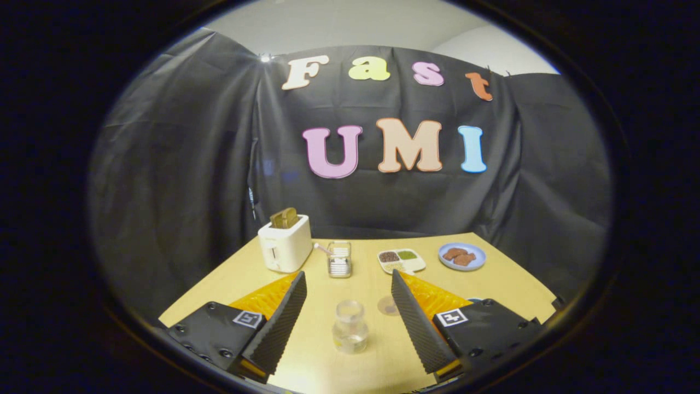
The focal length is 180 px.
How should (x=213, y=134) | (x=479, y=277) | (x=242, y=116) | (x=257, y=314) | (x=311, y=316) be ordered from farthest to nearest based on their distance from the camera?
(x=242, y=116), (x=213, y=134), (x=479, y=277), (x=311, y=316), (x=257, y=314)

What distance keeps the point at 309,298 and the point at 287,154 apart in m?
0.78

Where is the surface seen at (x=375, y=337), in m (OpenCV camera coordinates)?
(0.046, 0.329, 0.279)

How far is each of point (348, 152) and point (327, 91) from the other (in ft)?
1.38

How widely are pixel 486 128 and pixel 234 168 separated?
4.823ft

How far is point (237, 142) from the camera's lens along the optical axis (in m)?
0.75

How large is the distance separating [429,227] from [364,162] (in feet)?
1.74

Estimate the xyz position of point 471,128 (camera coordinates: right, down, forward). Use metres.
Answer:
(0.685, -0.509, 0.795)

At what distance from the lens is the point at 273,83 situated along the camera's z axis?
75.1 centimetres

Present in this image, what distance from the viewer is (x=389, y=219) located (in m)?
0.92

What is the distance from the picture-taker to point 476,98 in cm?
73.9

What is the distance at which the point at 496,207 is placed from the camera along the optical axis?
34.15 inches

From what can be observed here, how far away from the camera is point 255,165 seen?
86.4 cm

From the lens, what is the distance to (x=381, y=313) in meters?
0.36

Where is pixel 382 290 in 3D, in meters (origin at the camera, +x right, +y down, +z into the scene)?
(0.080, 0.283, 0.454)

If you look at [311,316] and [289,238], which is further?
[289,238]

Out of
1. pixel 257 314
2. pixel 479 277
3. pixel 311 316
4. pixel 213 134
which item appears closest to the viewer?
pixel 257 314

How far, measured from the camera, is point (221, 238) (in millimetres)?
726

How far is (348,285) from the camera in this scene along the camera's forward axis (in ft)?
1.57

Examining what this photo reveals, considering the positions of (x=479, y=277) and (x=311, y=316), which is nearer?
(x=311, y=316)

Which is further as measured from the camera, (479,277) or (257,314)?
(479,277)

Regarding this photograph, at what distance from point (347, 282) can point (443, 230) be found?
68.1 centimetres

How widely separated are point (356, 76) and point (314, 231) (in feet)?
3.36
